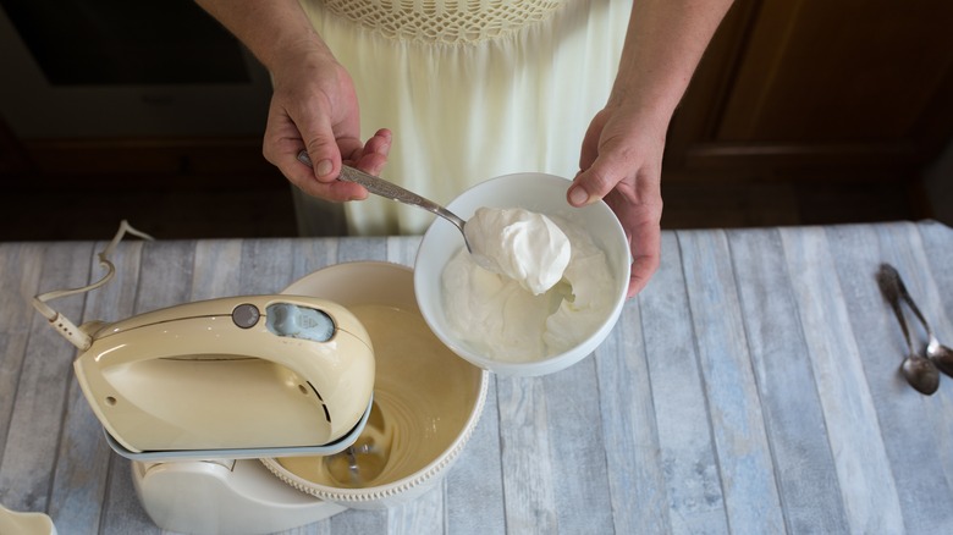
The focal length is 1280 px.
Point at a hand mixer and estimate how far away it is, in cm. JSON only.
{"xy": [224, 400], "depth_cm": 84.3}
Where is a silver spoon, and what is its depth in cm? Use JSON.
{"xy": [394, 193], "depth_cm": 88.3}
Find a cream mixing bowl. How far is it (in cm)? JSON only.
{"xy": [401, 396], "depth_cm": 93.6}
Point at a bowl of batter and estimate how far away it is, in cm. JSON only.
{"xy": [522, 276], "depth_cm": 86.0}
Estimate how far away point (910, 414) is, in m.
0.984
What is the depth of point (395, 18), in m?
0.992
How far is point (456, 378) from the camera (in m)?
0.924
